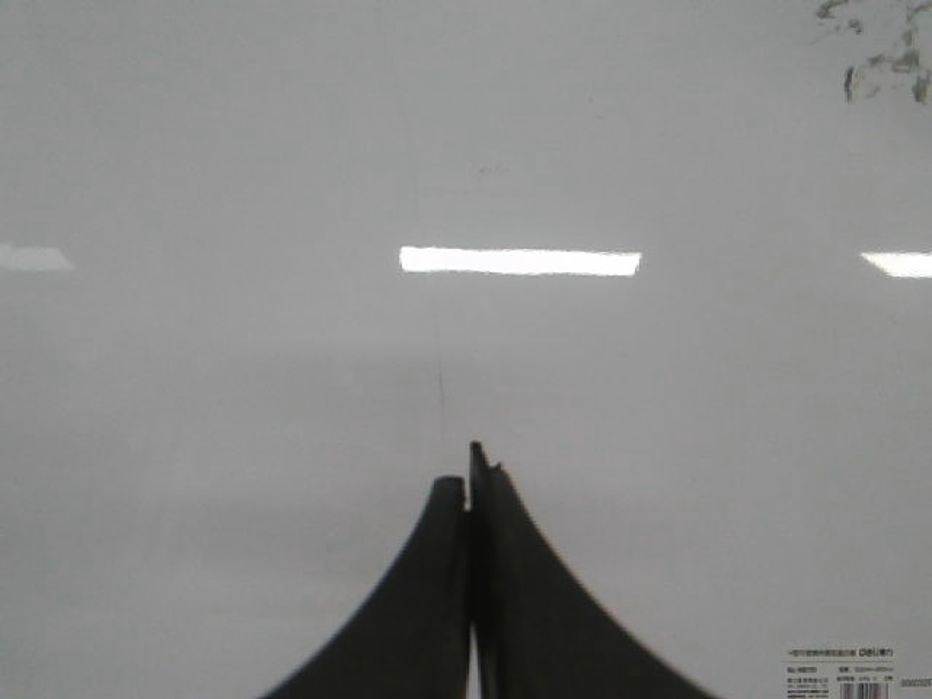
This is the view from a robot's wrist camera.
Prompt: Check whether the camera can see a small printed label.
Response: Yes.

